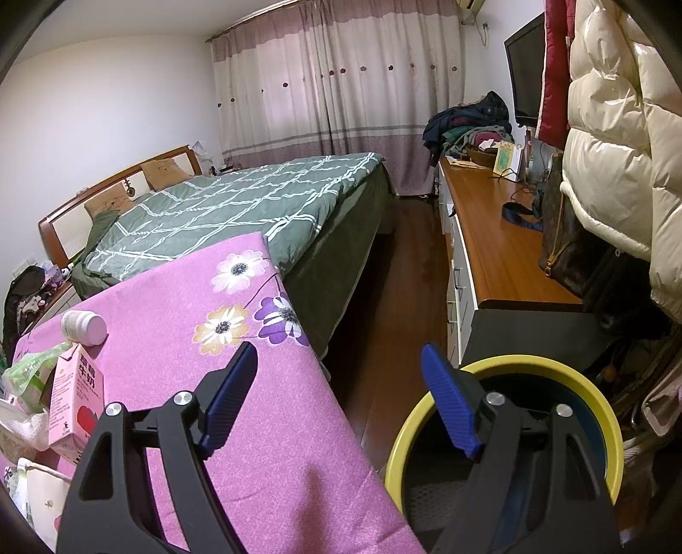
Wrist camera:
Taking depth into account, the spot at pixel (x=248, y=338) and the spot at pixel (x=152, y=220) are 1.81 meters apart.
Taking depth into account, the spot at pixel (x=319, y=165) and the spot at pixel (x=277, y=242) are 1.23 meters apart.
Taking depth into account, the spot at pixel (x=132, y=392) and the spot at pixel (x=510, y=138) are 2.23 meters apart.
